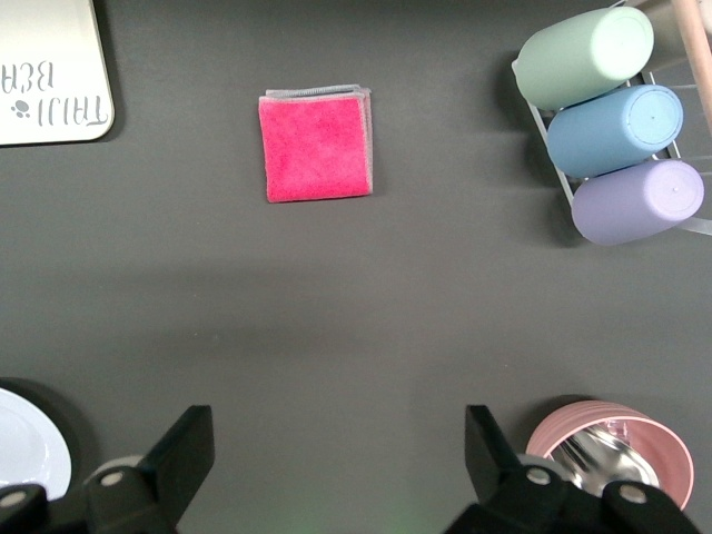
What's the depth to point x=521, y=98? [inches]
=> around 18.9 inches
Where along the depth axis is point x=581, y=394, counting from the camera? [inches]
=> around 22.6 inches
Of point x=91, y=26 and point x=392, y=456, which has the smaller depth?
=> point x=91, y=26
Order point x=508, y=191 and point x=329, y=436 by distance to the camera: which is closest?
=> point x=508, y=191
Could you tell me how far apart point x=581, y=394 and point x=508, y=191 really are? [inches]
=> around 11.6 inches
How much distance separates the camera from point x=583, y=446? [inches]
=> around 20.8 inches
